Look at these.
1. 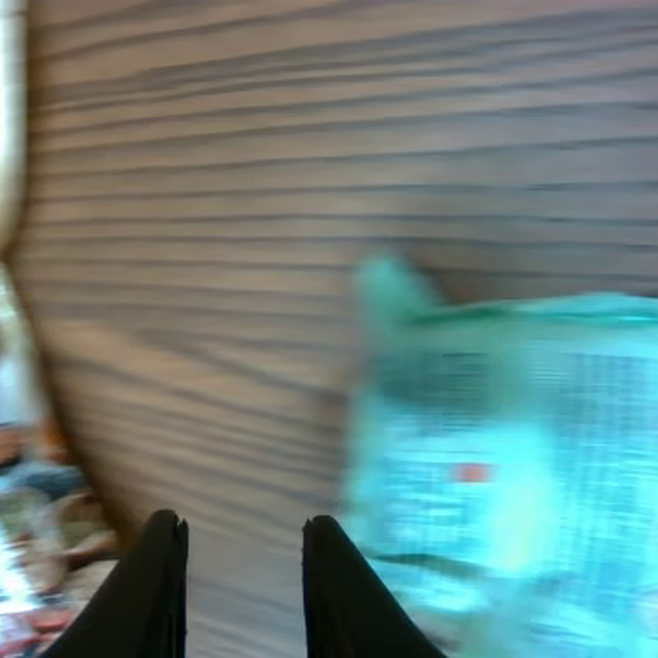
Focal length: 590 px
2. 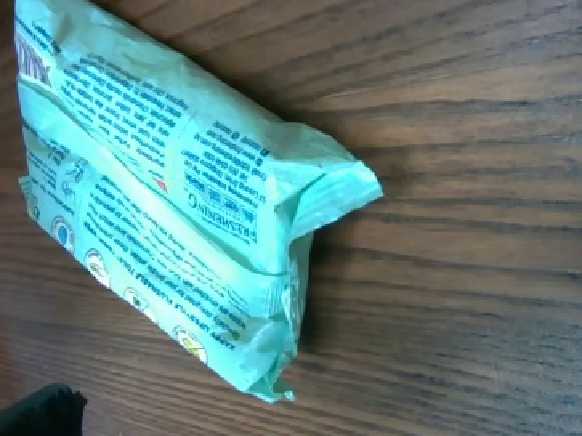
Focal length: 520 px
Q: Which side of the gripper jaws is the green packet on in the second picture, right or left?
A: Left.
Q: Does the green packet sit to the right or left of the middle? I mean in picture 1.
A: Right.
